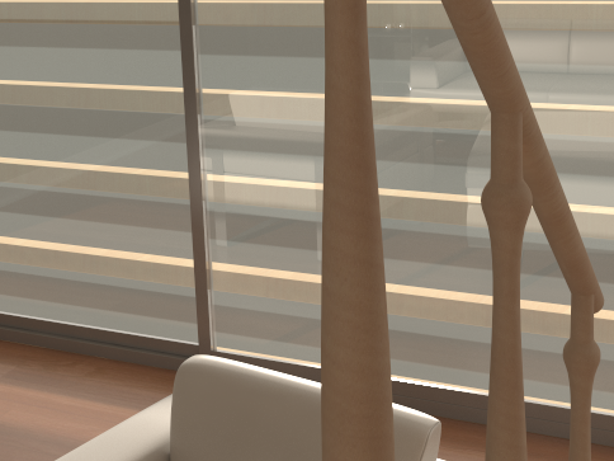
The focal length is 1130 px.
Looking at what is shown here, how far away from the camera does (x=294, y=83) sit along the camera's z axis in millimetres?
3569

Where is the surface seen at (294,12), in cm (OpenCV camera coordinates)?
(-4, -69, 350)

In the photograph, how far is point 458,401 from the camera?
144 inches

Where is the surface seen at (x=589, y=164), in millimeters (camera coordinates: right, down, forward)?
(807, -191, 3263)

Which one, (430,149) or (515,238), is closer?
(515,238)

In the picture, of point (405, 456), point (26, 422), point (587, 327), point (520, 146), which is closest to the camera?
point (520, 146)

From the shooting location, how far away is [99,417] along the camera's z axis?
3754mm

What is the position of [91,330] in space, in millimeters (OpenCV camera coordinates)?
(-807, 375, 4231)

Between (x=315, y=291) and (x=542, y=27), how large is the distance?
3.78 ft

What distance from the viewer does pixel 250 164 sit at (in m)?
3.72

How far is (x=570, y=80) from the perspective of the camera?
321cm

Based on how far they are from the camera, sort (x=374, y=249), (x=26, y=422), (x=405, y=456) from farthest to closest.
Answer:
(x=26, y=422) > (x=405, y=456) > (x=374, y=249)

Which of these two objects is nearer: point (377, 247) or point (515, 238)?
point (377, 247)

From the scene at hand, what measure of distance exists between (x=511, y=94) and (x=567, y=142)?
2.25 meters

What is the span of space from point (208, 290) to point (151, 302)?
271 mm

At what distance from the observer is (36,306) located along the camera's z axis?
170 inches

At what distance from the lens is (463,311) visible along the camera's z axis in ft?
11.7

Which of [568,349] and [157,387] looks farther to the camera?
[157,387]

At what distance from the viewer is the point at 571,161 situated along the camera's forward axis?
3282 millimetres

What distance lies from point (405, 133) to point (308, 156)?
0.34m

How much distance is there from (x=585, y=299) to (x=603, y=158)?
174 centimetres

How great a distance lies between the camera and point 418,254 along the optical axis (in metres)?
3.57

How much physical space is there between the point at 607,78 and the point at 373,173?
258cm
